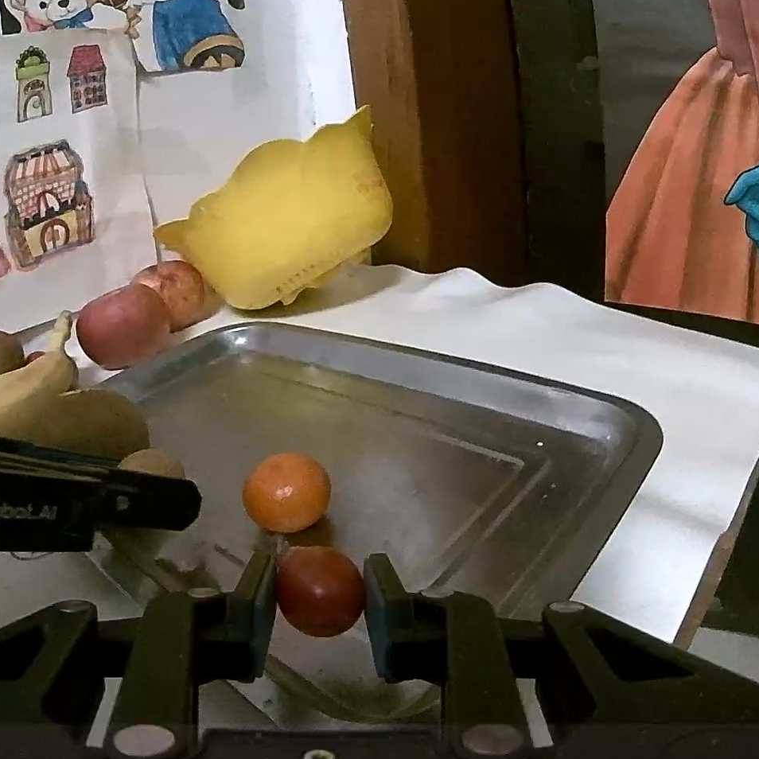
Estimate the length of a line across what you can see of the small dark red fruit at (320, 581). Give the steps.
True span ≈ 2.0 cm
Opposite edges: (320, 546), (320, 637)
Apparent span = 637 − 546 = 91 px
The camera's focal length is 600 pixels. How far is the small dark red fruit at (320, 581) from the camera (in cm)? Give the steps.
Distance = focal length × true span / apparent span = 600 × 2.0 / 91 = 13.2 cm
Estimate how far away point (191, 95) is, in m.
0.503
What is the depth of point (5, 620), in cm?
20.0
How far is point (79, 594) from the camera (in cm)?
21.3
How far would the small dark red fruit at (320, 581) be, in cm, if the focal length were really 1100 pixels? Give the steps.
Distance = focal length × true span / apparent span = 1100 × 2.0 / 91 = 24.2 cm
